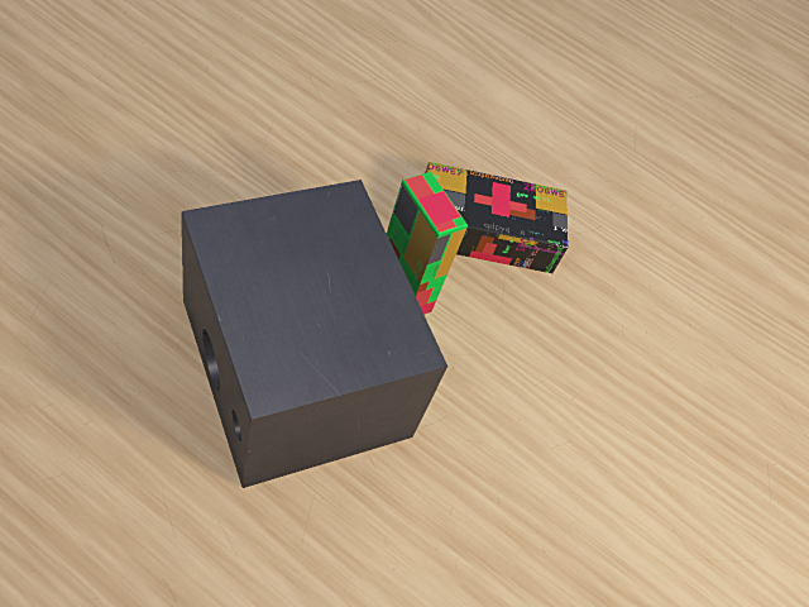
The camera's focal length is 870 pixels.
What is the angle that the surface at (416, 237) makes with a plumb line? 0°
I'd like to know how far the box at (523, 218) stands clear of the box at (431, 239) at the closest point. 1.3 cm
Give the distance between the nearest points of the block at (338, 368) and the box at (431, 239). 1.6 cm
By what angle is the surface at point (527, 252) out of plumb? 0°
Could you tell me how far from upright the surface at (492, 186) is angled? 90°
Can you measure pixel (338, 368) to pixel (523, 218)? 16.0 cm
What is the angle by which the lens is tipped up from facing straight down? 35°
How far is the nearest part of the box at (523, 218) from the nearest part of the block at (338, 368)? 4.1 cm
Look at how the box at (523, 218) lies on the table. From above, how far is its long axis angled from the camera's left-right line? 5°
